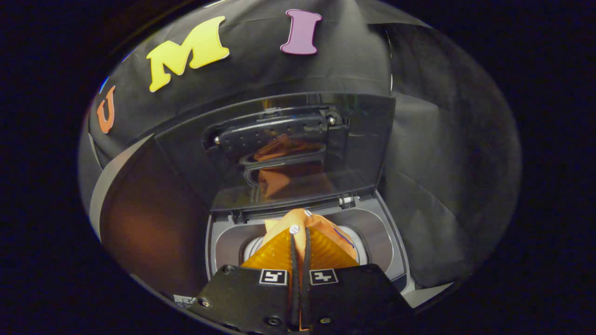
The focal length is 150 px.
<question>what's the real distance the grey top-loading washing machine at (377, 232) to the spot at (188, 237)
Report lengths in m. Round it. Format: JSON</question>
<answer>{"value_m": 0.39}</answer>
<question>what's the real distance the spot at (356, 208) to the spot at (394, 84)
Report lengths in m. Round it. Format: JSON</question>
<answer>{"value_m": 0.55}</answer>
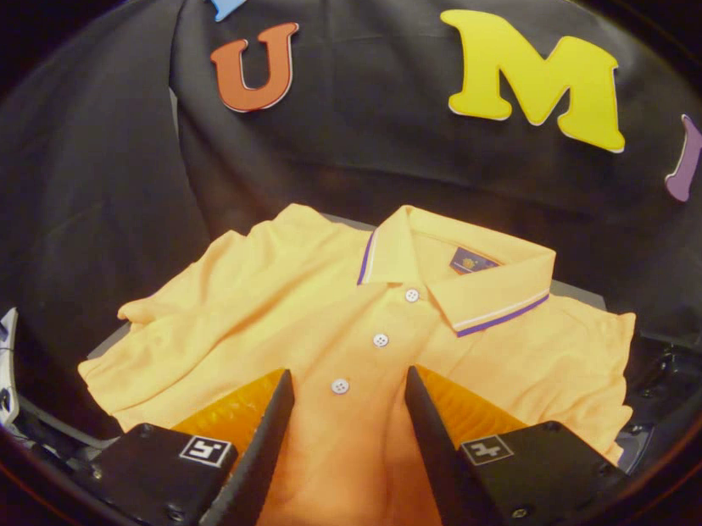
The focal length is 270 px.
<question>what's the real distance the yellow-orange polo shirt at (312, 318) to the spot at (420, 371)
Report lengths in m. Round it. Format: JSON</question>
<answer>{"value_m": 0.08}</answer>
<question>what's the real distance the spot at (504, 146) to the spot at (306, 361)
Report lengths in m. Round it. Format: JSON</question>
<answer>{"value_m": 0.54}</answer>
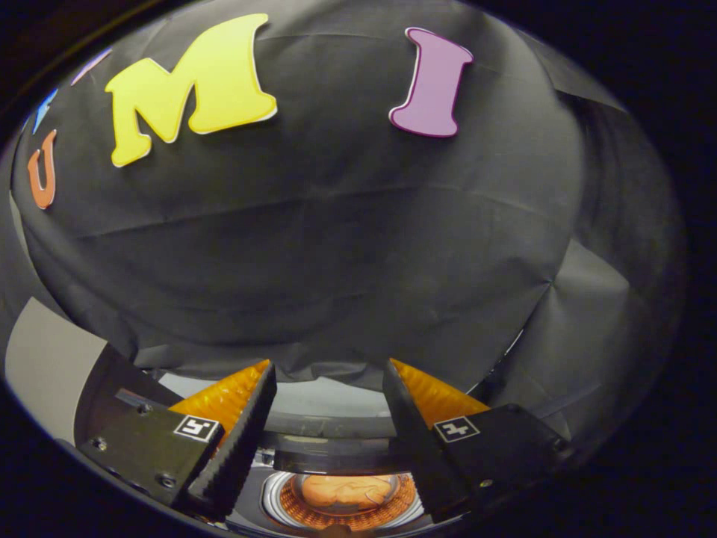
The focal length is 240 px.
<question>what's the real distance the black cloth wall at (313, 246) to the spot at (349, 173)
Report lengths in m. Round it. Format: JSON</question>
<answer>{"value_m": 0.18}</answer>
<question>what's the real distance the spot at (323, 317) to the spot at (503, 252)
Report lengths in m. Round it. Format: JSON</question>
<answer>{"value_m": 0.49}</answer>
